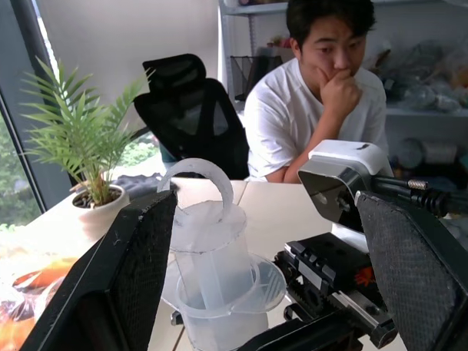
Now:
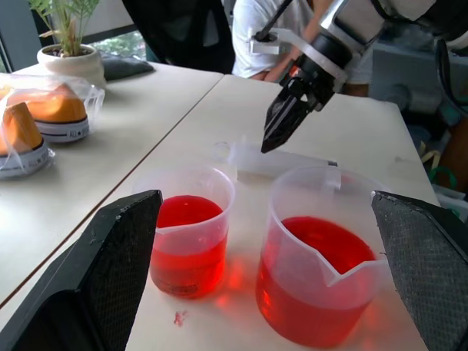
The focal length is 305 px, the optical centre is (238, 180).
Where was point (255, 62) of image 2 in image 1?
[273, 159]
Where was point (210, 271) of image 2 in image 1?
out of view
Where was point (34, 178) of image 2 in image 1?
out of view
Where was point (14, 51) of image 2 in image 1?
[38, 173]
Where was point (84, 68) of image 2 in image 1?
[114, 213]
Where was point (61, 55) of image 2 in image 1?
[91, 205]
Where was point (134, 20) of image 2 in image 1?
[147, 123]
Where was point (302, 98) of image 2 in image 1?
hidden
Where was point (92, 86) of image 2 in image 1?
hidden
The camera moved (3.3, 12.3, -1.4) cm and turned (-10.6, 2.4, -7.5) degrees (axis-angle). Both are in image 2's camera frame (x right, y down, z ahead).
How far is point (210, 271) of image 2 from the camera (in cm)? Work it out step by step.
In image 1: out of view, so can't triangulate
Estimated depth: about 23.6 cm
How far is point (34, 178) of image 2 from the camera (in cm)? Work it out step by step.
In image 1: out of view, so can't triangulate
Estimated depth: about 35.1 cm
